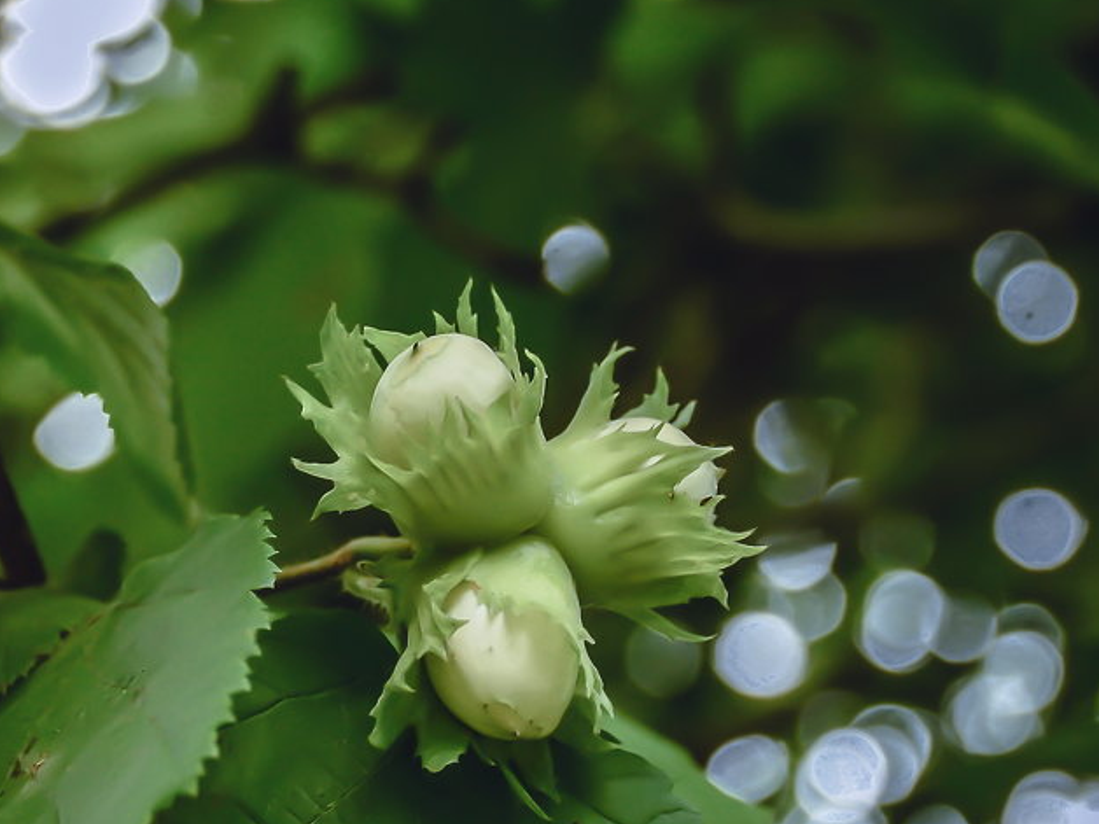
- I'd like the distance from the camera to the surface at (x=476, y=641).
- 0.21 meters.
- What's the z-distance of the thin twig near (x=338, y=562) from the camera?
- 0.23 meters.
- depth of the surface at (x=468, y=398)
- 0.21 meters.
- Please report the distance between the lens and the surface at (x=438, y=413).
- 0.21 meters.
